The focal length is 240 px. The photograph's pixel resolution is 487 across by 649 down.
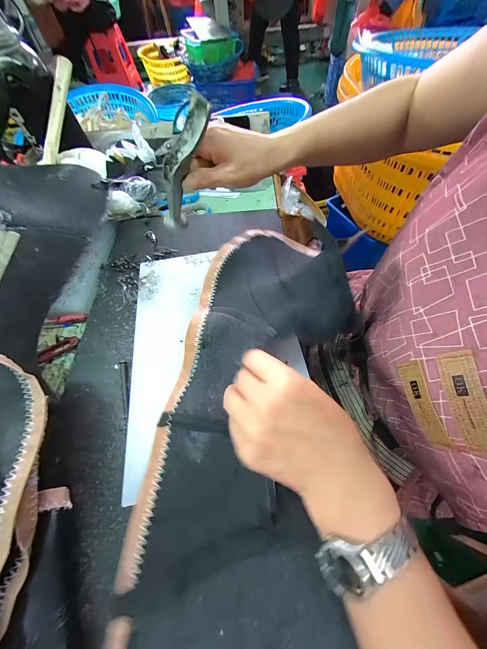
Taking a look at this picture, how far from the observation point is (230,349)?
27.0 cm

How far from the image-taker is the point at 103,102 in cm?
101.6

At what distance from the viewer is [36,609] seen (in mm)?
204

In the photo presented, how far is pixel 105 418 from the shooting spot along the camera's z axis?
11.26 inches

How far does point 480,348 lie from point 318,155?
0.274 metres

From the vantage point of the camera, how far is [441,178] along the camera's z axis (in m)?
0.198

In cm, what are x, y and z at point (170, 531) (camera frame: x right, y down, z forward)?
(-6.3, 17.8, 21.0)

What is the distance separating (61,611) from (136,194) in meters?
0.539

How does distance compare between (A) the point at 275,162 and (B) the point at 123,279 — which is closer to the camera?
(A) the point at 275,162

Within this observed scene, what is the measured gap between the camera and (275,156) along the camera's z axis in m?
0.265

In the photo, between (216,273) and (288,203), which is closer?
(216,273)

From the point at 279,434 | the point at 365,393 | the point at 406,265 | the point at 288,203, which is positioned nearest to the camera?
the point at 279,434

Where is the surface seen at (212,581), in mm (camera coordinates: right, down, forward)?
(-26, 212, 203)

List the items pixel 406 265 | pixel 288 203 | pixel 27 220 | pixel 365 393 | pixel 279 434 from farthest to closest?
pixel 288 203 > pixel 27 220 > pixel 365 393 > pixel 406 265 > pixel 279 434

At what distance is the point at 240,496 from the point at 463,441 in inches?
6.44

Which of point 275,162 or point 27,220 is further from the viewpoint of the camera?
point 27,220

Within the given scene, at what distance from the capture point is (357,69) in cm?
72.0

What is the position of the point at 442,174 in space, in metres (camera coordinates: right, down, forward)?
(0.168, -0.127, 0.196)

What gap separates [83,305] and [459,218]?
0.466 meters

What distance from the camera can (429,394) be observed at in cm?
16.7

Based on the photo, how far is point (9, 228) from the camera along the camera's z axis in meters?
0.326

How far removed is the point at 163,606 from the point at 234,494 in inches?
4.03

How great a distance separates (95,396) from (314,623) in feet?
0.974
